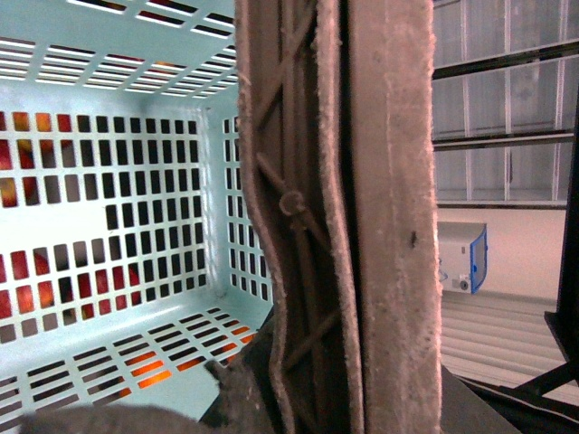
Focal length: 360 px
the camera and the spot at (112, 157) less than 500 millimeters apart?
a. No
b. Yes
Answer: b
Tell me if the spot at (144, 109) is nearer to the camera than 100 millimeters.
a. No
b. Yes
Answer: a
Depth reading at the spot at (213, 227)?
a. 366 millimeters
b. 657 millimeters
Answer: a
In terms of distance to the camera, which is greater: the spot at (145, 32) or the spot at (114, 147)?
a. the spot at (114, 147)
b. the spot at (145, 32)
Answer: a
Which is nearer to the camera, would you say: the spot at (229, 120) or the spot at (33, 146)?
a. the spot at (229, 120)
b. the spot at (33, 146)
Answer: b
Checking: how far is the spot at (112, 157) from the spot at (33, 146)?
a. 237 millimeters
b. 114 millimeters
c. 27 millimeters
d. 55 millimeters
Answer: d
What's the length of the vector from the spot at (145, 32) to the spot at (229, 120)?
a. 713 millimeters
b. 325 millimeters
c. 148 millimeters
d. 67 millimeters
Answer: c
